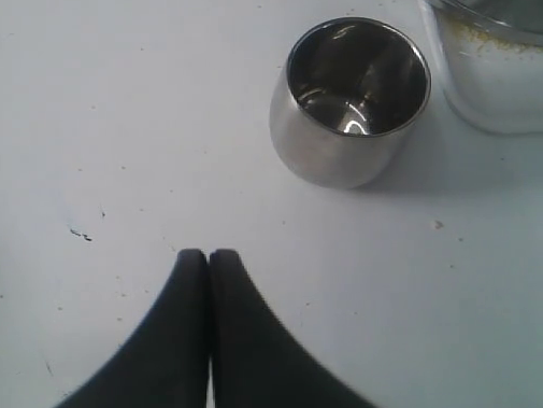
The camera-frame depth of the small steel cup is 0.307 metres.
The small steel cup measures 0.065 metres across.
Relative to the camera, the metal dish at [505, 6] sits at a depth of 0.312 metres.
